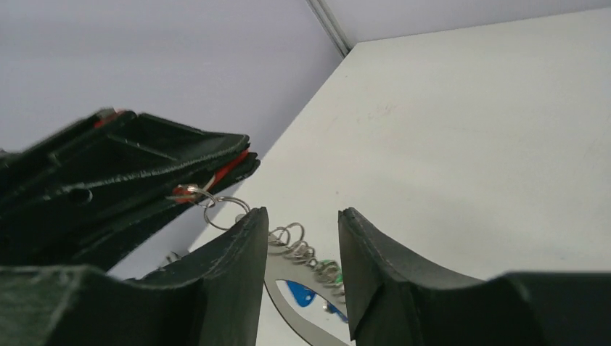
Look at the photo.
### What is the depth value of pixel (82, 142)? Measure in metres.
roughly 0.168 m

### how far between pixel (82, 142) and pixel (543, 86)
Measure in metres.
roughly 0.556 m

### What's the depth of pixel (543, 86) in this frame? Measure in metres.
roughly 0.453 m

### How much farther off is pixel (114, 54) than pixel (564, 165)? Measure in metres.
roughly 0.230 m

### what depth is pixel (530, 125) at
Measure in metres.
roughly 0.428 m

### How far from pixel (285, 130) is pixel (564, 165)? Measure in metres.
roughly 0.577 m

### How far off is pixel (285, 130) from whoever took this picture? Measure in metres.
roughly 0.808 m

